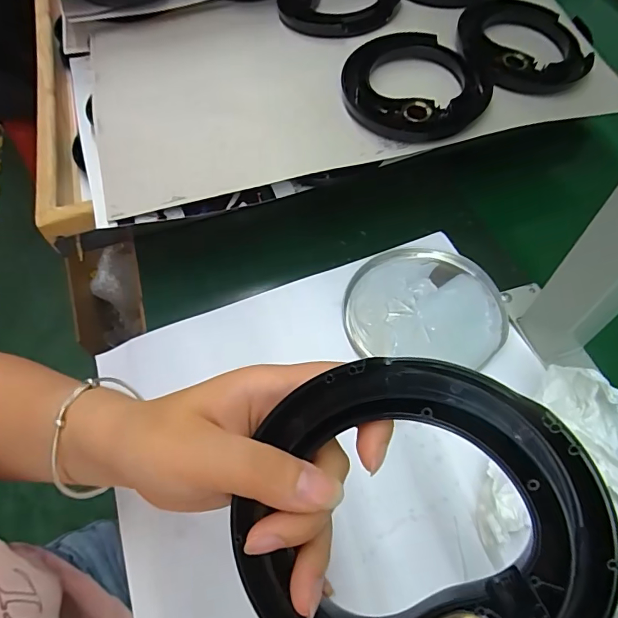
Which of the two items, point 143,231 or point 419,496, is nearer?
point 419,496

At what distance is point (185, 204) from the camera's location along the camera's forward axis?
371 millimetres

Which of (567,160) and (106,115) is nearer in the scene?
(106,115)

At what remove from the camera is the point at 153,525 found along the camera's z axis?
0.987ft

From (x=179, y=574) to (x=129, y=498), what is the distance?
0.061m

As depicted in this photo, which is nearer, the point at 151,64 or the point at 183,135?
the point at 183,135

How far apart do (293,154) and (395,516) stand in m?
0.296

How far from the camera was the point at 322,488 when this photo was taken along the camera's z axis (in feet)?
0.523

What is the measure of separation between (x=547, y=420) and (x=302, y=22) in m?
0.495

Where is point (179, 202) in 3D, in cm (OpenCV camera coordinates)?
(-10.6, -8.6, 37.0)

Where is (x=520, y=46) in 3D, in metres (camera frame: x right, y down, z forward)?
(0.204, -0.252, 0.439)

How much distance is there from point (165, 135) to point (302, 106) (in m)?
0.128

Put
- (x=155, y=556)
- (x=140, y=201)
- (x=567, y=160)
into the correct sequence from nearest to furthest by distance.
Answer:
(x=155, y=556)
(x=140, y=201)
(x=567, y=160)

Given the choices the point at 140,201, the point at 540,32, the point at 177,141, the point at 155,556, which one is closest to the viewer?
the point at 155,556

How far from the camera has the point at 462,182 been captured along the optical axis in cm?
50.8

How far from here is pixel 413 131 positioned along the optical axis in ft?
1.293

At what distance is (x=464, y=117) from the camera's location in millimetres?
402

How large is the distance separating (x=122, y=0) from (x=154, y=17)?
0.041 m

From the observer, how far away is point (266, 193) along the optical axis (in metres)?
0.392

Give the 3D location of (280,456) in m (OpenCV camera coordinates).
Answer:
(-0.010, 0.054, 0.163)

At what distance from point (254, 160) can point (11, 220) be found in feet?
5.047

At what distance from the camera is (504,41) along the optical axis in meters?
0.441

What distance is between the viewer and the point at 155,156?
40.2cm
